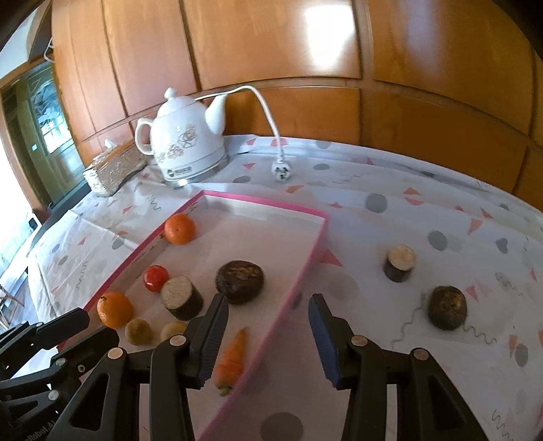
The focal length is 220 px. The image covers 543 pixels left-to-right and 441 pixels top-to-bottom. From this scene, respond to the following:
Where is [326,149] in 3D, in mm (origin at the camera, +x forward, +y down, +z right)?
(389, -135, 103)

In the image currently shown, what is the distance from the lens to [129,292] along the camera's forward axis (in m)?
0.208

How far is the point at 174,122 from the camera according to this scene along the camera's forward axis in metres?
0.341

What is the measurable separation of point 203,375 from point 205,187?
33.2 centimetres

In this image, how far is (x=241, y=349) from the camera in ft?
0.475

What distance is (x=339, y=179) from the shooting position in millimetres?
339

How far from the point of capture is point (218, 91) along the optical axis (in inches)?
17.49

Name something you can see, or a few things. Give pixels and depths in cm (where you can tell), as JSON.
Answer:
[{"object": "small cut cylinder", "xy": [400, 263], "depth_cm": 18.3}, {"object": "pink-rimmed tray", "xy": [301, 268]}, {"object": "carrot", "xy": [231, 358], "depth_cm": 13.5}, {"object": "white floral kettle", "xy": [186, 149], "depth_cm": 36.3}, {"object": "dark round fruit", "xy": [240, 281], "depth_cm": 18.0}]

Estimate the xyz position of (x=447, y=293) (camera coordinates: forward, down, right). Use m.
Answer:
(0.146, 0.064, 0.166)

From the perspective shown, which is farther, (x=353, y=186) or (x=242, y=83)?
(x=242, y=83)

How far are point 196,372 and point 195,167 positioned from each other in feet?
1.266

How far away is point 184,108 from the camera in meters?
0.345

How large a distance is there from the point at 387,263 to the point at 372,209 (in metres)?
0.099

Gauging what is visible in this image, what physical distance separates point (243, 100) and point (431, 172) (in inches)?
16.37

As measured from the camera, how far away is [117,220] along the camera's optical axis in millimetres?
355

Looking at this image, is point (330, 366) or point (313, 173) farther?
point (313, 173)

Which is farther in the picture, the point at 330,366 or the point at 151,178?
the point at 151,178

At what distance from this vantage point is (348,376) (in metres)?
0.057
